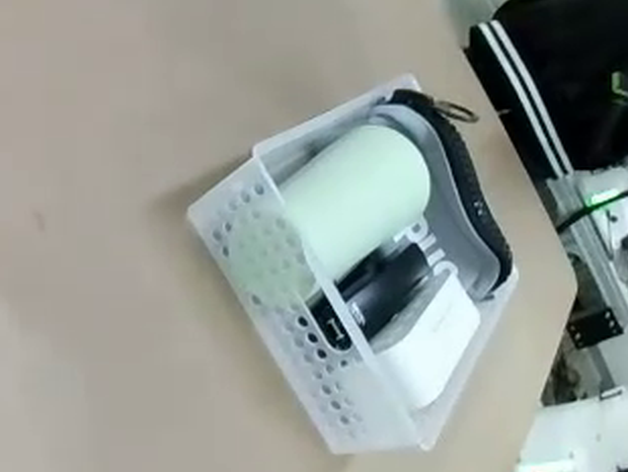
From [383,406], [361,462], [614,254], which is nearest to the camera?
[383,406]

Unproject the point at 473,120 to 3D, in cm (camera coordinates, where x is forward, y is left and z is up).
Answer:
(93.3, -20.6, 15.3)

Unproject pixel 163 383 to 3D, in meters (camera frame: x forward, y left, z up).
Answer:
(0.390, 0.083, -0.081)

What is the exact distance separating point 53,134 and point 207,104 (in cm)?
14.7

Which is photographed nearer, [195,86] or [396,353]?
[396,353]

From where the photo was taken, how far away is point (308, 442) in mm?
465

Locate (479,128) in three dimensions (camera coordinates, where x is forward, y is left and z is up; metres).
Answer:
(0.969, -0.222, 0.148)

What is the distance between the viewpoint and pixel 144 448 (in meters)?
0.363

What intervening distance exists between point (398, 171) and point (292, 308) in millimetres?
129

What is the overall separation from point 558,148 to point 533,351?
381 millimetres

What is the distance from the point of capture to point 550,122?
1.068 m

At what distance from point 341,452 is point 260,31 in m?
0.362

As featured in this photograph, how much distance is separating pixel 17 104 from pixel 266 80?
0.823 feet

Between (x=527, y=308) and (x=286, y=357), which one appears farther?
(x=527, y=308)

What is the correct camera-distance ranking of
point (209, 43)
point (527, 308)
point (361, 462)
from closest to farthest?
point (361, 462), point (209, 43), point (527, 308)

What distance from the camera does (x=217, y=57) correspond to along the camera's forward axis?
55.6 cm

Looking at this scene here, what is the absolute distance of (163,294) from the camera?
417 millimetres

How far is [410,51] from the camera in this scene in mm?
878

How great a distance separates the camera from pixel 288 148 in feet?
1.576

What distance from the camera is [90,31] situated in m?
0.458

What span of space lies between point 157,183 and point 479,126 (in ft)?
2.035

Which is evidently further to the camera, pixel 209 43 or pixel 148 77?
pixel 209 43

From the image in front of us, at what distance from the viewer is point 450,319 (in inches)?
20.80
